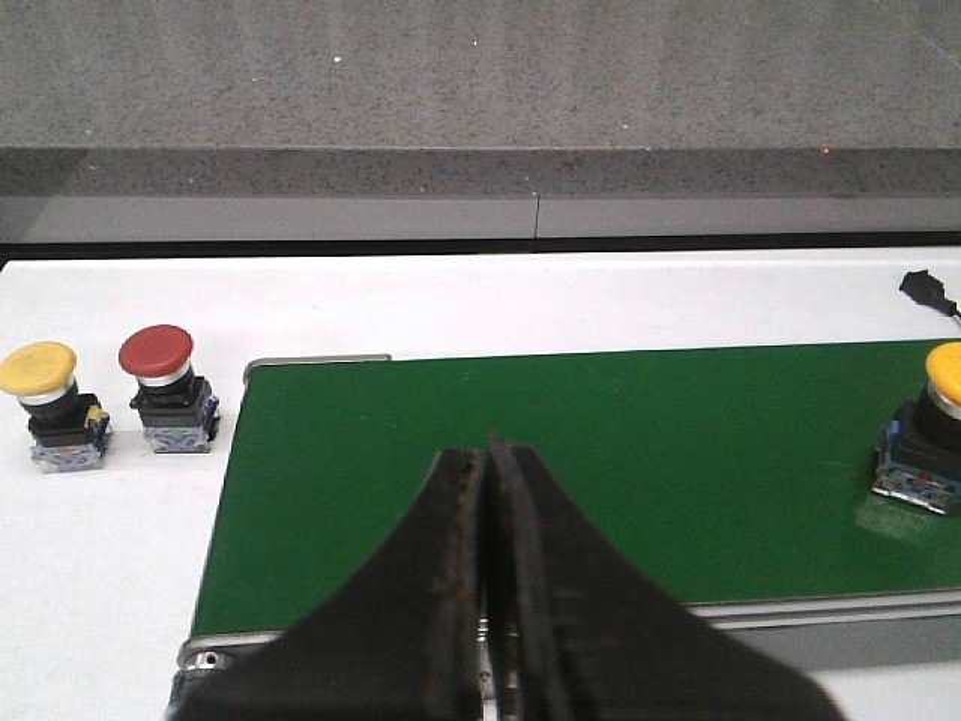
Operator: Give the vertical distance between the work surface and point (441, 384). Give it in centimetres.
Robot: 6.7
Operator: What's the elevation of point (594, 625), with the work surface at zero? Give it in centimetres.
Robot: 29.5
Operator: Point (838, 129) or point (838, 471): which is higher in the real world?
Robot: point (838, 129)
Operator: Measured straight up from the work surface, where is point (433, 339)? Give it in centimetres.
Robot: 0.0
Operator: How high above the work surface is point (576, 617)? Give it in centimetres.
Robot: 29.4
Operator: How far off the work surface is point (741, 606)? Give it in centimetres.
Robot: 6.9
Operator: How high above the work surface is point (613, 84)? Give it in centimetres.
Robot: 9.6
